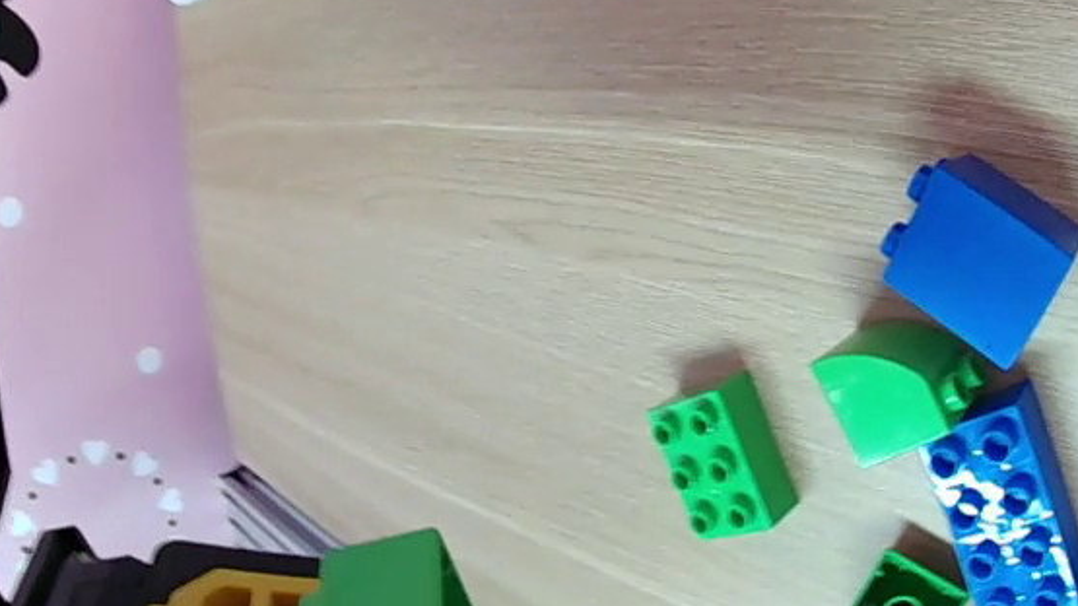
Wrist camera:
For the blue block seen at (981, 253) to get to the green lego seen at (717, 441), it must be dragged across the image to the left.
the depth move for the green lego seen at (717, 441) to reach the blue block seen at (981, 253), relative to the camera, is closer
Along the image's vertical axis, the green lego seen at (717, 441) is displaced from the blue block seen at (981, 253) in this direction: down.
